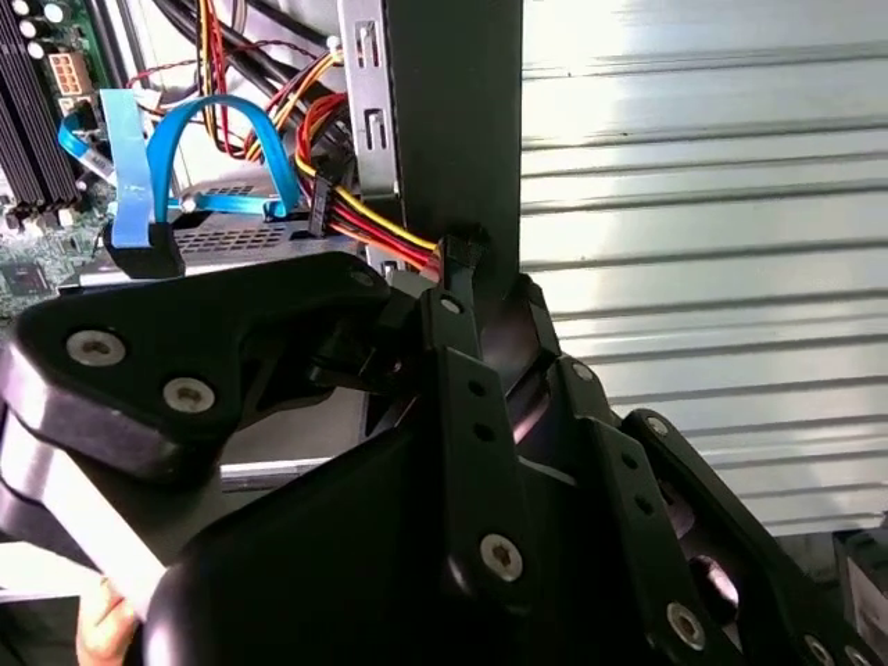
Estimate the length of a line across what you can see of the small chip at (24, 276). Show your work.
Physical size ≈ 2.1 cm
Edges: (24, 262), (26, 296)
Apparent size = √((26 - 24)² + (296 - 262)²) = 34 px
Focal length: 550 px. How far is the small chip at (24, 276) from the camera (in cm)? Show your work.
Distance = focal length × physical size / apparent size = 550 × 2.1 / 34 = 34.0 cm
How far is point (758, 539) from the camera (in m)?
0.096
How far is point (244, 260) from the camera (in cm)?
20.4
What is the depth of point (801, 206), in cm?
36.2
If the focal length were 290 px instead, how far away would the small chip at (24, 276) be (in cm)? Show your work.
Distance = focal length × physical size / apparent size = 290 × 2.1 / 34 = 17.9 cm
